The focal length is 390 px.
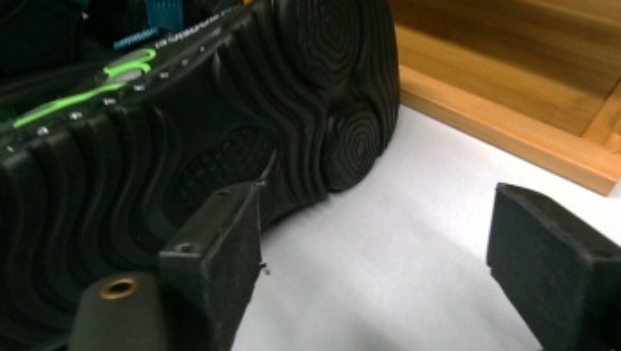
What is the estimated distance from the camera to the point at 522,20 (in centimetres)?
26.6

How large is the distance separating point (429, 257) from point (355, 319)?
39 mm

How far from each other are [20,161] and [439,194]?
14.7 centimetres

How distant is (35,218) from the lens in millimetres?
100

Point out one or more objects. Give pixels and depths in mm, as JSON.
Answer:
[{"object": "three-tier bamboo rack", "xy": [516, 62], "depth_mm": 231}]

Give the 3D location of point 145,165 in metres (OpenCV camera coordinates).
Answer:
(-0.045, -0.003, 0.112)

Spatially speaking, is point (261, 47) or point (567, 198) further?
point (567, 198)

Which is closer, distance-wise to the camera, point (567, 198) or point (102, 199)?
point (102, 199)

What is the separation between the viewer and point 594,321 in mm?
66

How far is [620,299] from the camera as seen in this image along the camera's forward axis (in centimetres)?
6.4

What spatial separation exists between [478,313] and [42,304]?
134 mm

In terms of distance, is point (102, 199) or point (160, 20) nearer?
point (102, 199)

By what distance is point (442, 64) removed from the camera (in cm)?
23.5

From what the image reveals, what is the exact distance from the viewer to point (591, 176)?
6.41 inches

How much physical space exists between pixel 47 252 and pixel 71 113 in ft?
0.122

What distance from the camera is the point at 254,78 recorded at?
0.126m

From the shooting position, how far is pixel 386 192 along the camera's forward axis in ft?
0.578

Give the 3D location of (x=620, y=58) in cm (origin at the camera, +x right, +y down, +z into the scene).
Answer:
(18.8, -7.1, 22.6)
